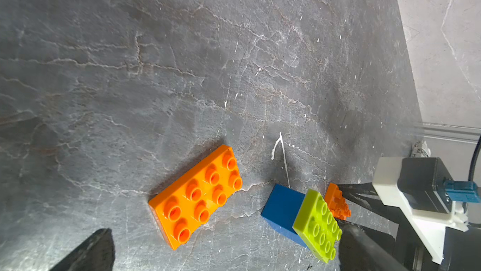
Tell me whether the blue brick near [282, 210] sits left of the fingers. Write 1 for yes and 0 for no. 0
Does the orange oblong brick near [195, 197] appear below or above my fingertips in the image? above
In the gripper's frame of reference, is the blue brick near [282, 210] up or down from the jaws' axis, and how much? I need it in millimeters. down: 78
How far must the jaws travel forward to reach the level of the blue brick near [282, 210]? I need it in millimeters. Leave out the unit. 85
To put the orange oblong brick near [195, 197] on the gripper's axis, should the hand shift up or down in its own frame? down
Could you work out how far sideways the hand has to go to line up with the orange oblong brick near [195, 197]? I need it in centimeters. left: 1.9
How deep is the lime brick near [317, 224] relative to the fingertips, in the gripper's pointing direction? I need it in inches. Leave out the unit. 2.5
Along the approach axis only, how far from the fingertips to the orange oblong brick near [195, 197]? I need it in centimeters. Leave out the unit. 4.7
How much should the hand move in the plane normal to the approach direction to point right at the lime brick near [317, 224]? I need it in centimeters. right: 7.1 / down: 6.9
